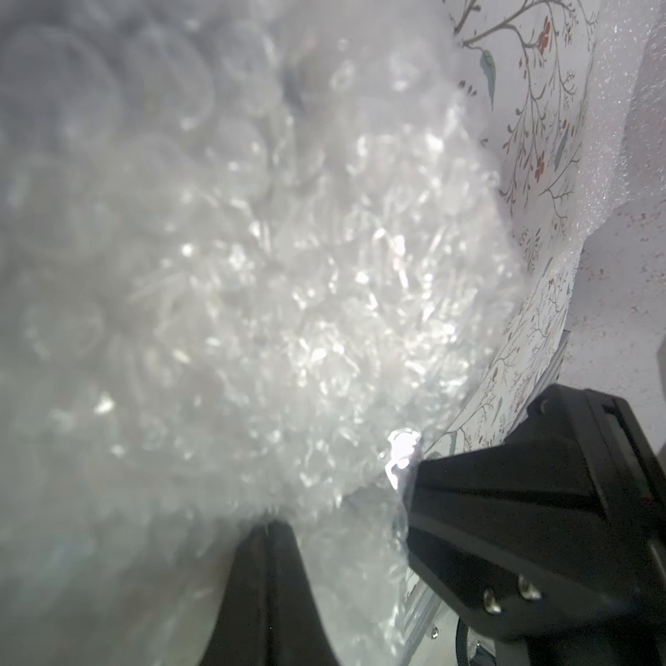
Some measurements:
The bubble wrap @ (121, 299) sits 7.2 cm from the gripper's fingertips.
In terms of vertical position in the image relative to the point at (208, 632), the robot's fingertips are further up.
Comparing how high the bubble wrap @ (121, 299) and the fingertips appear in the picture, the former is higher.
